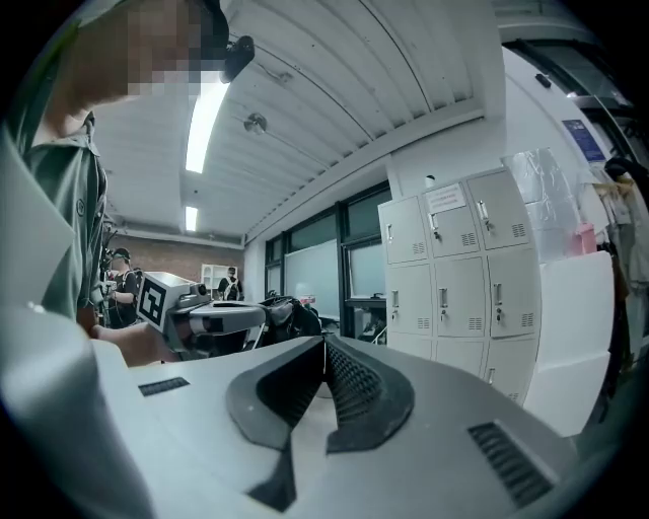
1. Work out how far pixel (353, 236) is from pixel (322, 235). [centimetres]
75.6 centimetres
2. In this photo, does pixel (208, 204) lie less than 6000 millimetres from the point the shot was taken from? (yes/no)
yes
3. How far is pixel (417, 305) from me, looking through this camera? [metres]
0.811 metres
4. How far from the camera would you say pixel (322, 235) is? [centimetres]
270.9 centimetres
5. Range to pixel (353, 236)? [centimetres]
210.0 centimetres
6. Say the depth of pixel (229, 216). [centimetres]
310.4 centimetres
